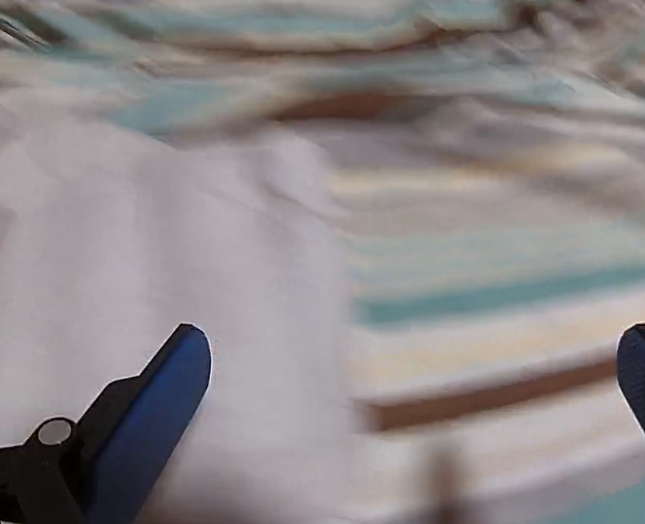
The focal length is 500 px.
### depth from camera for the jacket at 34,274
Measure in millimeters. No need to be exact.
187

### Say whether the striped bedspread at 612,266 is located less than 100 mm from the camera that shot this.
No.

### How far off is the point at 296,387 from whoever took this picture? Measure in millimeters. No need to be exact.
161

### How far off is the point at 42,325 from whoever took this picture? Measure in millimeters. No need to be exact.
167

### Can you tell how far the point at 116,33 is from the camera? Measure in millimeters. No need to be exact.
630

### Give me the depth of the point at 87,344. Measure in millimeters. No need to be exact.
161

